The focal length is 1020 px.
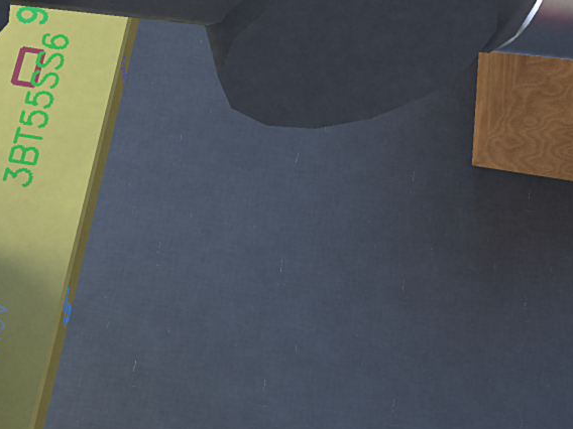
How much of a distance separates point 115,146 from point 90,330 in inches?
11.69

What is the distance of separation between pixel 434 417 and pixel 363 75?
1148mm

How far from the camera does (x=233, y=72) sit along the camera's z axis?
32.6cm

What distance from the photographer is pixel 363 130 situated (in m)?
1.617

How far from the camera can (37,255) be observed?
0.556 meters

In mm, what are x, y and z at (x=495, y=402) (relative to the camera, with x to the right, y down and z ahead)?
(296, 266, 1448)

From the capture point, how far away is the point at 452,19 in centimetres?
33.0

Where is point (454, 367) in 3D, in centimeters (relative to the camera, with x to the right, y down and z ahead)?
(24.0, 21.9, 146.5)

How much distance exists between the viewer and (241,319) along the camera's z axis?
4.819 feet

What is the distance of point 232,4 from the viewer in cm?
30.9

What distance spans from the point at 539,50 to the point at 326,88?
0.299ft

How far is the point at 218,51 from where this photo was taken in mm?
325

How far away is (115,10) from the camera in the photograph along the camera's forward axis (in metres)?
0.293

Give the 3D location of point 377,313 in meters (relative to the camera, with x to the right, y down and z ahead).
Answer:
(0.133, 0.145, 1.490)

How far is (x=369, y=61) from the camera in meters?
0.341

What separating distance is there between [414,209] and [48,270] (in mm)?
1064
